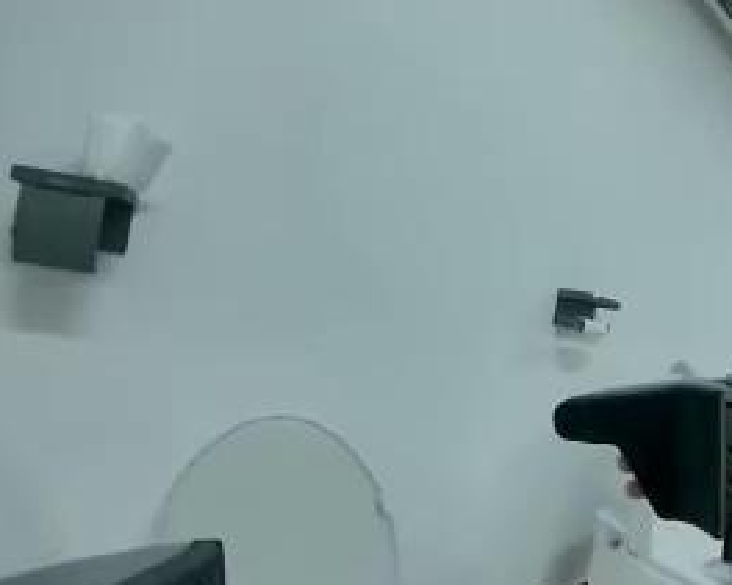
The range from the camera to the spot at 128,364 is 69.8 cm.
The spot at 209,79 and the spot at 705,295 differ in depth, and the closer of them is the spot at 209,79.
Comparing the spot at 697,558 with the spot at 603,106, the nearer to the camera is the spot at 697,558.
